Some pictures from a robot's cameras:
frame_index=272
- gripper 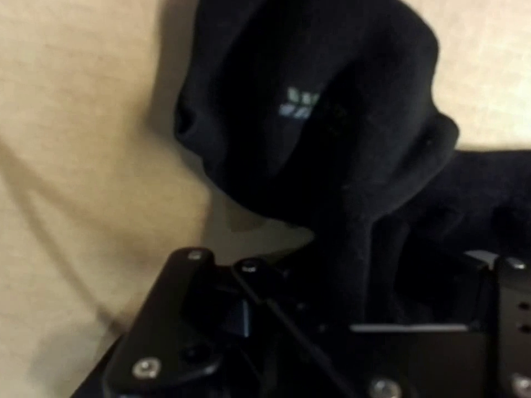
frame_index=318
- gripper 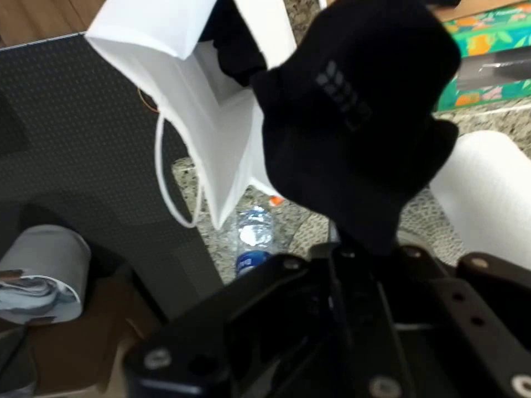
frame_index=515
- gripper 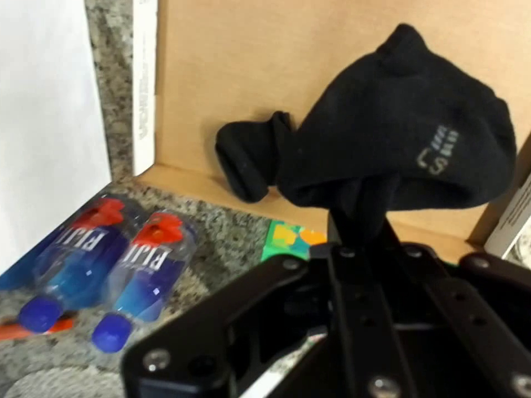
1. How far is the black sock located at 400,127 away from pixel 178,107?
345mm
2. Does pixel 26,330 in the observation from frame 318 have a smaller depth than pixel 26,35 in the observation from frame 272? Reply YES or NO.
NO
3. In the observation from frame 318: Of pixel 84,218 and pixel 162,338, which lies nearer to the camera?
Pixel 162,338
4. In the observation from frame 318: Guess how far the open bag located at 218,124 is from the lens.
584mm
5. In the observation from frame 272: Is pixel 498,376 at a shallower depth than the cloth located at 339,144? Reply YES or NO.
YES
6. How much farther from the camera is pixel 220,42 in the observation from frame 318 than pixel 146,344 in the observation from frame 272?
516mm
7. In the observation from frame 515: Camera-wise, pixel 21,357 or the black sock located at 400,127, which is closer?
The black sock located at 400,127
